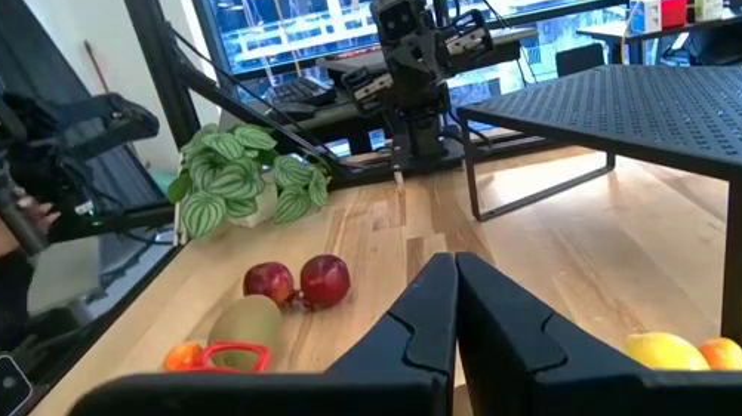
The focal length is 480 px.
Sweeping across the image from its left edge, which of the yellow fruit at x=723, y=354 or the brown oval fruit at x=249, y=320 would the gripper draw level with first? the brown oval fruit
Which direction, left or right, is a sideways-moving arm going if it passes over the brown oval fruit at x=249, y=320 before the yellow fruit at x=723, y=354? right
